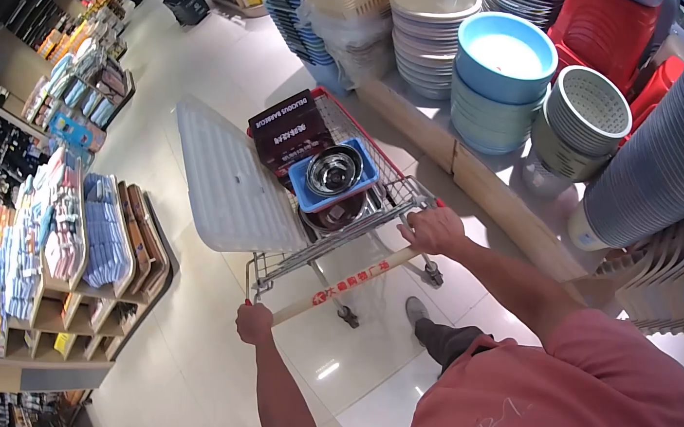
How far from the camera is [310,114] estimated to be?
38.30 inches

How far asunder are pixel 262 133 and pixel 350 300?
947mm

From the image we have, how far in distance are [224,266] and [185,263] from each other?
1.168ft

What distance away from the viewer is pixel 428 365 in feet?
3.936

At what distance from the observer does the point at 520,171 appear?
1.071 metres

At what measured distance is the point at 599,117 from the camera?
2.201 ft

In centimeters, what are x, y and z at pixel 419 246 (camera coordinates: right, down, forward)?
(15.1, 6.3, 56.5)

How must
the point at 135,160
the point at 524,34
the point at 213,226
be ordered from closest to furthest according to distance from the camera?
1. the point at 213,226
2. the point at 524,34
3. the point at 135,160

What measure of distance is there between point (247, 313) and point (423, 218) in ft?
1.377

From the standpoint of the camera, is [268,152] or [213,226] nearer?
[213,226]

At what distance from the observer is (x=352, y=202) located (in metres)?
1.127

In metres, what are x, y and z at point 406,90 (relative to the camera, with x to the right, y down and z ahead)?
(0.295, -0.601, 1.328)

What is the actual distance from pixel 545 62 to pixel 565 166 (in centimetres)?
36.1

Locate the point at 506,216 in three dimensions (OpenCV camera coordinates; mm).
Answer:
(764, -5, 1240)

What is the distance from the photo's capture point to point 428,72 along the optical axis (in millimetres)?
1170

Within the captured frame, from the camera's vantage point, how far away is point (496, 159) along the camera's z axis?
3.685ft

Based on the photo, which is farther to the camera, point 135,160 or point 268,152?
point 135,160

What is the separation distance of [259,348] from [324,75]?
1691 mm

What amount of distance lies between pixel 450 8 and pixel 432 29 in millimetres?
119

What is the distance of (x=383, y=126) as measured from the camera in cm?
176.9

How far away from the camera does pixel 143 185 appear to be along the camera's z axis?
2.471m

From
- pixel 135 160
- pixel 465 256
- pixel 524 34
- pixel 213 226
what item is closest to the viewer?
pixel 465 256
